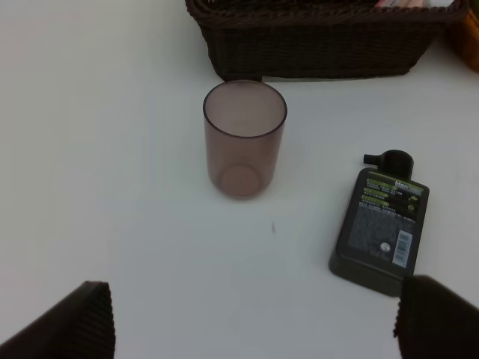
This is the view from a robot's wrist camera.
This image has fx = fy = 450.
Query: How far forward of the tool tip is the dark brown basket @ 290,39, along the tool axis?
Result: Around 15.3 inches to go.
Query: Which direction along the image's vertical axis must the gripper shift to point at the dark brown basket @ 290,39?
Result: Move up in the image.
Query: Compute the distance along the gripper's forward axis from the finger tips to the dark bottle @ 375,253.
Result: Looks like 8.5 inches.
